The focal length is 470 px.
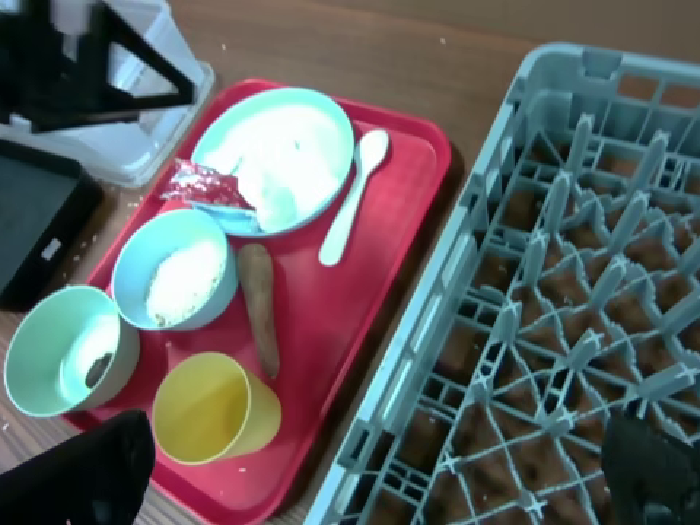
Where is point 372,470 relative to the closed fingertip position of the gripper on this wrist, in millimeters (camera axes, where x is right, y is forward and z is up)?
(12, 254, -119)

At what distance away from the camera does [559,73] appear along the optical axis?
0.377m

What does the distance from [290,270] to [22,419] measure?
0.300 m

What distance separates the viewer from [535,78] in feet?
1.242

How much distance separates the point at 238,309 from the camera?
1.499 feet

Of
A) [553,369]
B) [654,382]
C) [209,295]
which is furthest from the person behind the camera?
[209,295]

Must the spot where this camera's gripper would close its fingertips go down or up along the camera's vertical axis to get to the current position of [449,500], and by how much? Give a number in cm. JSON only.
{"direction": "down", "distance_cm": 14.0}

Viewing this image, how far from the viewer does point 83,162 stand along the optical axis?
1.868ft

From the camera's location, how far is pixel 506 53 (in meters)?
0.501

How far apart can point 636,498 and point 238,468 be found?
0.370m

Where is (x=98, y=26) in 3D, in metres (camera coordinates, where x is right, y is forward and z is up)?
(-0.143, 0.276, 0.134)

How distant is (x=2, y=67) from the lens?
0.277 metres

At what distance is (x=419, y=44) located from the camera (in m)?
0.539

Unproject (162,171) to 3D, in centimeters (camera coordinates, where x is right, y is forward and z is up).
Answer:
(-21.5, 55.8, 10.5)

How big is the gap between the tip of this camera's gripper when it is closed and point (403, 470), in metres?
0.291

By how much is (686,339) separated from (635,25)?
0.328m

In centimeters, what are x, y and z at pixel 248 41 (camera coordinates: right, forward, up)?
(-13.0, 61.7, 28.6)

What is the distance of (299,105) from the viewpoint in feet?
1.741

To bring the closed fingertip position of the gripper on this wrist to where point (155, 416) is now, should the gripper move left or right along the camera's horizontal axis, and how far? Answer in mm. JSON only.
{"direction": "left", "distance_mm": 144}

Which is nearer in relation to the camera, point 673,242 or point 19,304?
point 673,242

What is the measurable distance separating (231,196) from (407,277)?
0.641ft

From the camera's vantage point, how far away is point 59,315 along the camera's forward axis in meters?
0.473

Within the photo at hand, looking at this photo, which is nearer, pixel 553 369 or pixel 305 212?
pixel 553 369

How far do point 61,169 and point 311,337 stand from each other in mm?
392

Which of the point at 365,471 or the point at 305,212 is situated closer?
the point at 365,471

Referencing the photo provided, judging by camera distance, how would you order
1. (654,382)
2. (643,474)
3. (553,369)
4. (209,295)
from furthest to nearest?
1. (209,295)
2. (553,369)
3. (654,382)
4. (643,474)

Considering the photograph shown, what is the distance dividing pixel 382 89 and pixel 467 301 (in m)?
0.269
